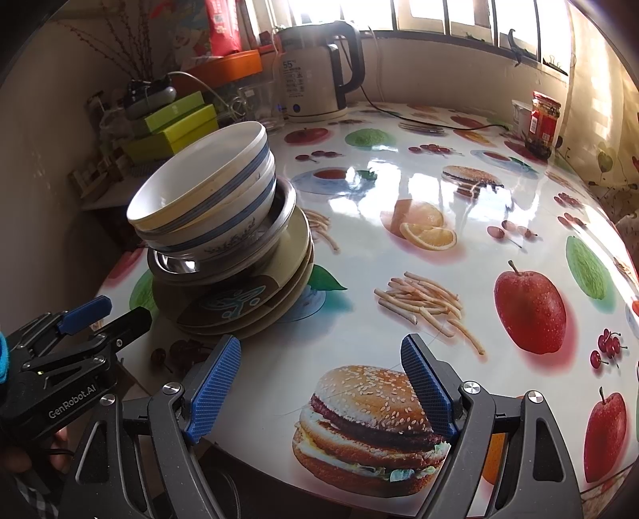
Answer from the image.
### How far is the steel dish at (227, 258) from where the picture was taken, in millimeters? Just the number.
145

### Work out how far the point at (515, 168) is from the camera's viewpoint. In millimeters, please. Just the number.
272

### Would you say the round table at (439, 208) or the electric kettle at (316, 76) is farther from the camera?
electric kettle

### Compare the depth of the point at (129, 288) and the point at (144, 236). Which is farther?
point at (129, 288)

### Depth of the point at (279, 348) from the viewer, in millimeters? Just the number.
165

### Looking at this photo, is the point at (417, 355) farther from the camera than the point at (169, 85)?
no

